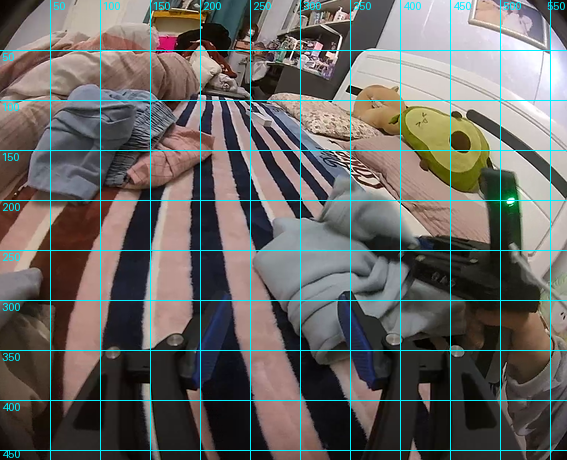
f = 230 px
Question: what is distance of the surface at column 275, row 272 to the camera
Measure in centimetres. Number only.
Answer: 18.7

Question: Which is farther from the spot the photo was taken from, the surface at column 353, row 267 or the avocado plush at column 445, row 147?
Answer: avocado plush at column 445, row 147

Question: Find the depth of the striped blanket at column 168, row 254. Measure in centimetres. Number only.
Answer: 19.3

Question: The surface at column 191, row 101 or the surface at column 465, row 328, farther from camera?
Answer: surface at column 191, row 101

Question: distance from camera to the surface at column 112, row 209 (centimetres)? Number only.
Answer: 21.0

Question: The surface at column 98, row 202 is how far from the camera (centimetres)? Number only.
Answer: 20.8

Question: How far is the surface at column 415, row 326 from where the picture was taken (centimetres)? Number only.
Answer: 14.9

